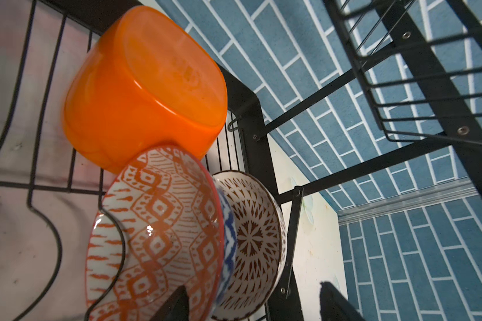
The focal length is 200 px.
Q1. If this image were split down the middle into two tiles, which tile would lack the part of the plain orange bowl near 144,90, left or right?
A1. Right.

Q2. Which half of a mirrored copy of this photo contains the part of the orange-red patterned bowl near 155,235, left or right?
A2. Right.

